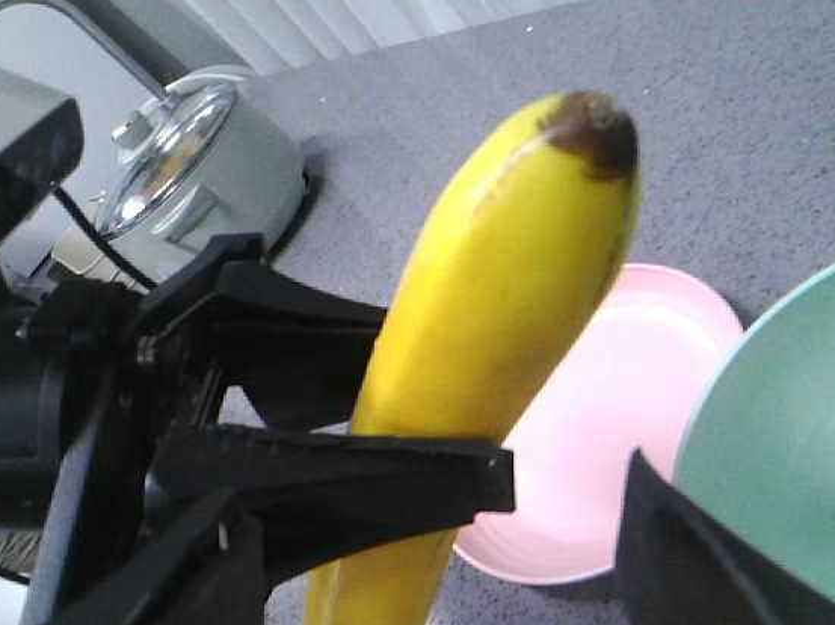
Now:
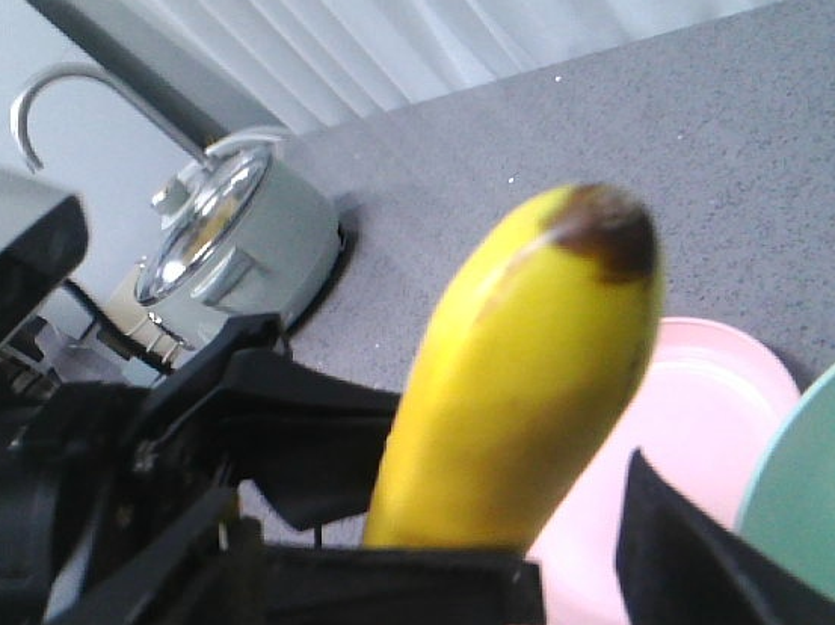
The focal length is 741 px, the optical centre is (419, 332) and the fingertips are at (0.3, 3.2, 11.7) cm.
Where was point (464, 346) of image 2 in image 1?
[461, 239]
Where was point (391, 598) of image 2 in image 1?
[383, 478]
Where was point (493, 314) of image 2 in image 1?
[490, 208]
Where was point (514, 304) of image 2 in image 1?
[510, 198]
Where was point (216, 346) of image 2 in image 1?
[203, 261]
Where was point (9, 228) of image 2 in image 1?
[15, 124]
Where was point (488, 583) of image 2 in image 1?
[467, 468]
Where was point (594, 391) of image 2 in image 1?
[577, 282]
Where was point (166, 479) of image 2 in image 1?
[165, 373]
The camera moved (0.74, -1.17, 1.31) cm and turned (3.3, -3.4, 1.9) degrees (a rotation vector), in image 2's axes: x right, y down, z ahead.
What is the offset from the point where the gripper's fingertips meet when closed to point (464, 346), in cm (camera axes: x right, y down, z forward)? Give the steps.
Match in image 1: (461, 239)
Lens distortion: small
Without the rotation = (461, 239) rotated by (-3.3, 3.4, -1.9) degrees = (503, 280)
Shift in y = 280 - 346 = -66 px
Pixels from centre = 280 - 332 = -52 px
Depth = (focal length * move down - pixels from centre * move ahead) / shift = (741 * (-1.17) - (-52) * 1.31) / (-66) = (-866.97 - (-68.12)) / (-66) = -798.85 / (-66) = 12.1 cm
Right of the camera = (x - centre x) * depth / focal length = (464 - 419) * 12.1 / 741 = 0.7 cm
Down from the camera = (y - centre y) * depth / focal length = (346 - 332) * 12.1 / 741 = 0.2 cm
Offset = (right, down, depth) - fingertips = (0.7, 0.2, 12.1) - (0.3, 3.2, 11.7) = (0.4, -3.0, 0.4) cm
Would the fingertips close on that exact spot? no
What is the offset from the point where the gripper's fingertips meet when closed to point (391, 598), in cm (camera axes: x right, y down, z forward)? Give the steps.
Match in image 1: (383, 478)
Lens distortion: small
Without the rotation = (383, 478) rotated by (-3.3, 3.4, -1.9) degrees = (432, 523)
Shift in y = 523 - 598 = -75 px
Pixels from centre = 523 - 332 = 191 px
Depth = (focal length * move down - pixels from centre * move ahead) / shift = (741 * (-1.17) - 191 * 1.31) / (-75) = (-866.97 - 250.21) / (-75) = -1117.18 / (-75) = 14.9 cm
Right of the camera = (x - centre x) * depth / focal length = (391 - 419) * 14.9 / 741 = -0.6 cm
Down from the camera = (y - centre y) * depth / focal length = (598 - 332) * 14.9 / 741 = 5.3 cm
Offset = (right, down, depth) - fingertips = (-0.6, 5.3, 14.9) - (0.3, 3.2, 11.7) = (-0.9, 2.1, 3.2) cm
Would the fingertips close on that exact spot? no
